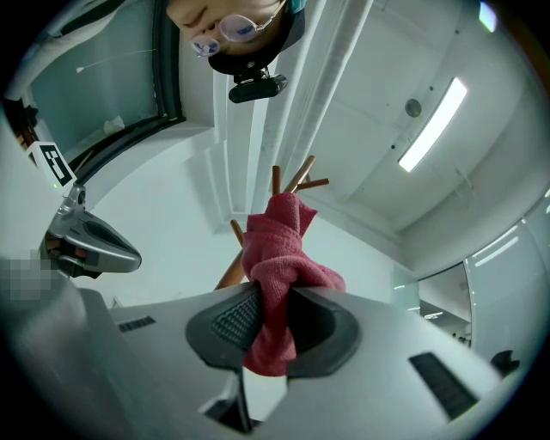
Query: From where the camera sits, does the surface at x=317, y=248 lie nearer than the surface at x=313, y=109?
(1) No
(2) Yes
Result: 1
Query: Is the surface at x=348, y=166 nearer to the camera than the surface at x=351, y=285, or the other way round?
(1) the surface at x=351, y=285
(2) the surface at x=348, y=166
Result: 1
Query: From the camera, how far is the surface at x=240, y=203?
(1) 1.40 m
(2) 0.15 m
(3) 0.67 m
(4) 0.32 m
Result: 1
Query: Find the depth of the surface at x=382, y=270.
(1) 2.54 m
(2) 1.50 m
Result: 2
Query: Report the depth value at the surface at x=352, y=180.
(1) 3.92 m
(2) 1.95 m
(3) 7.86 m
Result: 2
